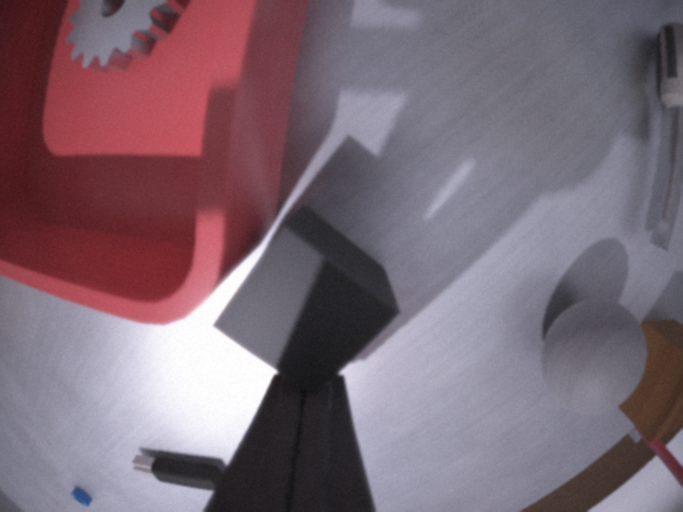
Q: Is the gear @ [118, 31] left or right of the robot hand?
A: left
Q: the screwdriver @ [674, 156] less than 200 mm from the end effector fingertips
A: yep
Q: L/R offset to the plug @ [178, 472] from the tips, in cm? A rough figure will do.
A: left 7 cm
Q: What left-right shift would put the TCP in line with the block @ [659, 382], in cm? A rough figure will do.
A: right 15 cm
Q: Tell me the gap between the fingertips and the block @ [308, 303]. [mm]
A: 39 mm
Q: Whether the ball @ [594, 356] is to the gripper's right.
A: yep
